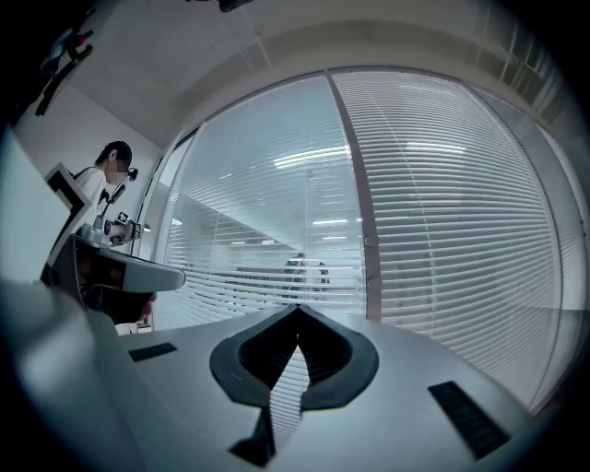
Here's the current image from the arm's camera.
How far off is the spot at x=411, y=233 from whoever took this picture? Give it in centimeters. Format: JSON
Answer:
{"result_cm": 27.3}
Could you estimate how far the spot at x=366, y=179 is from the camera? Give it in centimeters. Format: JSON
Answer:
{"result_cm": 33.3}
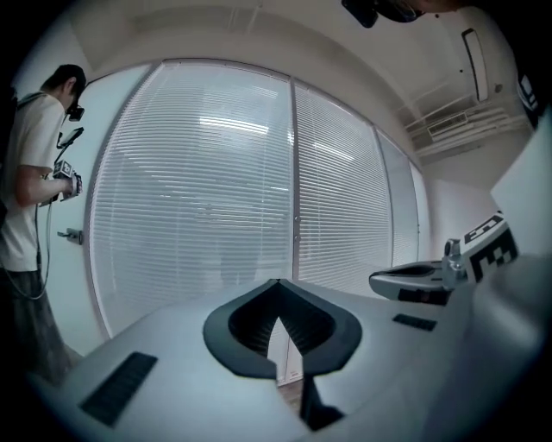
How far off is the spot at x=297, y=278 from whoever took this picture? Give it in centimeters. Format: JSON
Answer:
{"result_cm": 61.2}
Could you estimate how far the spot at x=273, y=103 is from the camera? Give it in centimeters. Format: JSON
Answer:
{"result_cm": 63.0}
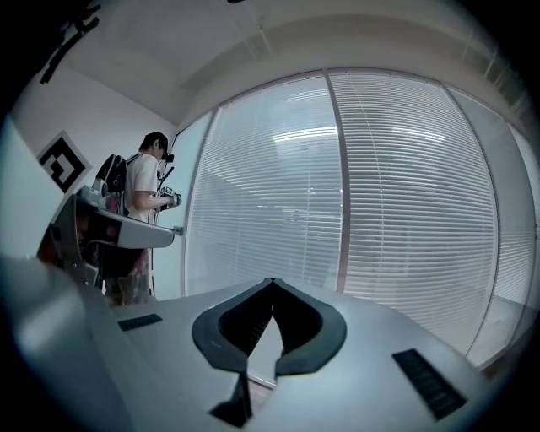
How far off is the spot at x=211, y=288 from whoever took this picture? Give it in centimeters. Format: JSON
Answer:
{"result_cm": 69.8}
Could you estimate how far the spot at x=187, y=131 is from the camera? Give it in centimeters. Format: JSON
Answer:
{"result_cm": 121.5}
